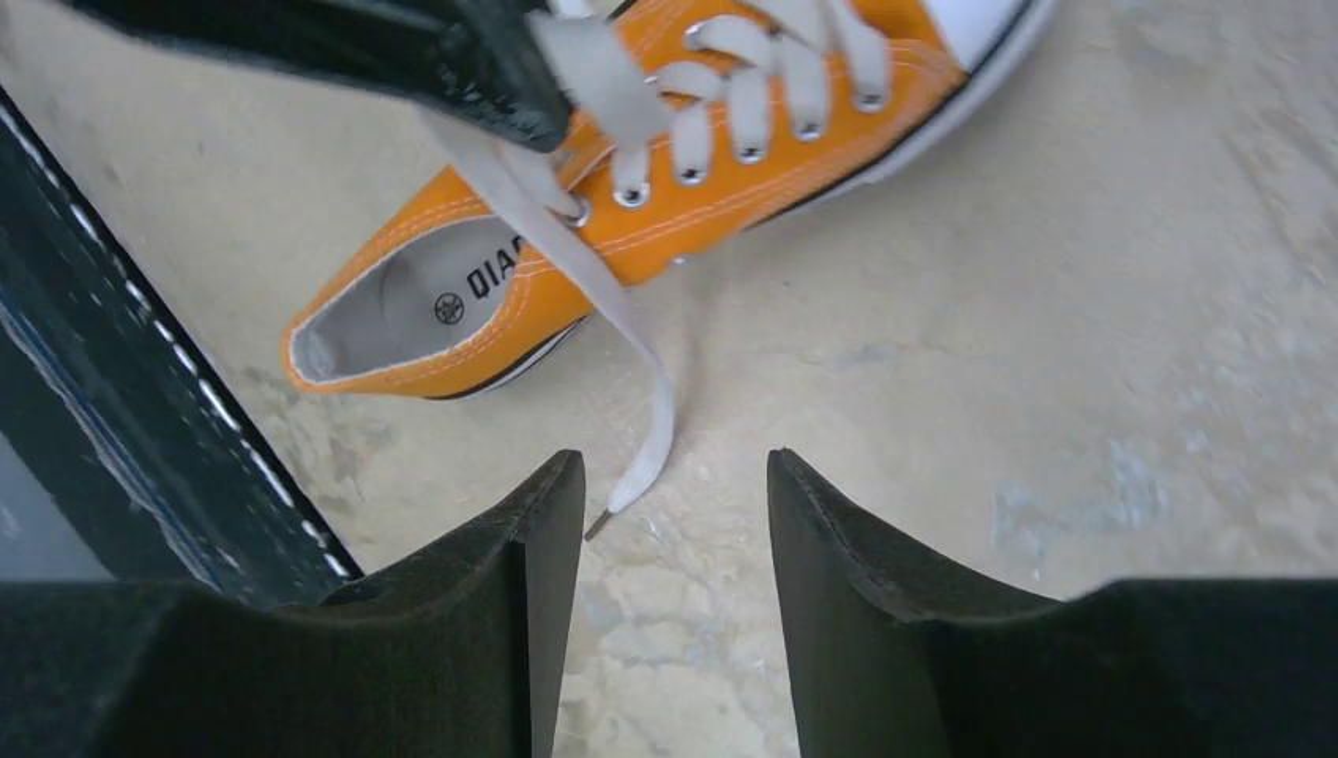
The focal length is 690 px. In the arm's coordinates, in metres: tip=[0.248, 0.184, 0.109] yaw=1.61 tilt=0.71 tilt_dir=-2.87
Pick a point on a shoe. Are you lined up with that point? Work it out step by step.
Shoe: at (800, 93)
Where the gripper would land if it went straight down: (733, 375)
Gap right in the image ≈ 0.023 m
Gap up in the image ≈ 0.083 m
Image right, in the arm's axes = (cos(yaw), sin(yaw)) = (cos(1.61), sin(1.61)) = (-0.039, 0.999)
Image up, in the arm's axes = (-sin(yaw), cos(yaw)) = (-0.999, -0.039)
Move = gap right · image right + gap up · image up = 0.023 · (-0.039, 0.999) + 0.083 · (-0.999, -0.039) = (-0.084, 0.020) m
New position = tip + move = (0.248, 0.184) + (-0.084, 0.020) = (0.164, 0.204) m
Distance to move = √((-0.084)² + 0.020²) = 0.086 m
Lined up (within 0.02 m)? 0.086 ≥ 0.02, so no
